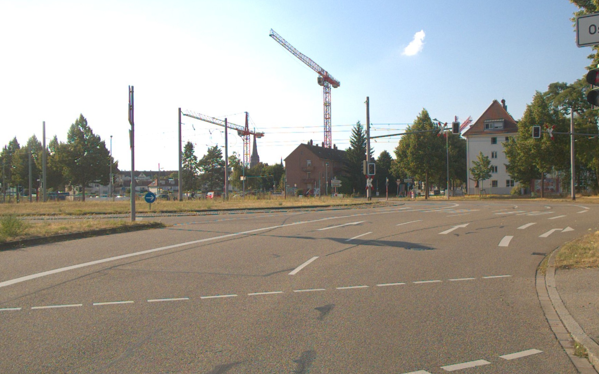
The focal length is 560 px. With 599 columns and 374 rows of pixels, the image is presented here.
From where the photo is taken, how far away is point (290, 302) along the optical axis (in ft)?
25.2

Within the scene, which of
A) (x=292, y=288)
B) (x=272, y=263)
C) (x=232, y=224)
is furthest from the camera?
(x=232, y=224)

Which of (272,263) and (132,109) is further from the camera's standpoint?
(132,109)

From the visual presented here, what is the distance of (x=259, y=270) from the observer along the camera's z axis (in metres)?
10.5

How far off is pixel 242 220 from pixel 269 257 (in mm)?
12478

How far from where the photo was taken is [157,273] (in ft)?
32.9

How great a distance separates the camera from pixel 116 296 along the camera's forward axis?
7913mm

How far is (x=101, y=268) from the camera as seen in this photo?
1070cm

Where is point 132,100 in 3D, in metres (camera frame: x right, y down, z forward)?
(-6.32, -3.15, 21.55)

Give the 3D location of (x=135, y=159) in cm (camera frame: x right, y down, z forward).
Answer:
(-622, -99, 2163)

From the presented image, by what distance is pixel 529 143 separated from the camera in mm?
59601

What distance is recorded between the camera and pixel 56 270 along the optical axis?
34.4 ft

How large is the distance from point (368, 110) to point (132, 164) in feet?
98.9

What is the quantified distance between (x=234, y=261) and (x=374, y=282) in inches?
146

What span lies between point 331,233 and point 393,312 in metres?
11.5

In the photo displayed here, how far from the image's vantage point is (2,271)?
10549mm

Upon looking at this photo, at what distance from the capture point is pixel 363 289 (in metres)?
8.56

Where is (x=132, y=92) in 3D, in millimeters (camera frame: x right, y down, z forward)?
(-6333, -3451, 21608)

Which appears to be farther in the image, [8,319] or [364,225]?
[364,225]

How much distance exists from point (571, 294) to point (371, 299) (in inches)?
116

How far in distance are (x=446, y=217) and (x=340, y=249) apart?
12626 mm

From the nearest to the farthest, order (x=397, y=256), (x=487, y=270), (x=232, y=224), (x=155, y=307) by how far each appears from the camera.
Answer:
(x=155, y=307) → (x=487, y=270) → (x=397, y=256) → (x=232, y=224)

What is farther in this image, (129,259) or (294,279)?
(129,259)
